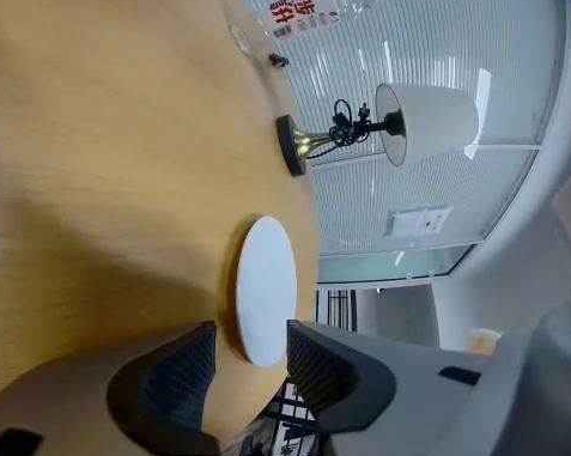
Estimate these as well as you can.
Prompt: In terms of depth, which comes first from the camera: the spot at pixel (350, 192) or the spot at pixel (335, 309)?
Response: the spot at pixel (350, 192)

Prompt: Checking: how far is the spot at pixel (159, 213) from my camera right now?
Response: approx. 3.2 inches

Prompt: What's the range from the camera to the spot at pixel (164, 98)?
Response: approx. 3.3 inches

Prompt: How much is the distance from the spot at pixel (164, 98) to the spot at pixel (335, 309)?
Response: approx. 104.3 inches

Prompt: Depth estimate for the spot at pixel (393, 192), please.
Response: approx. 45.3 inches

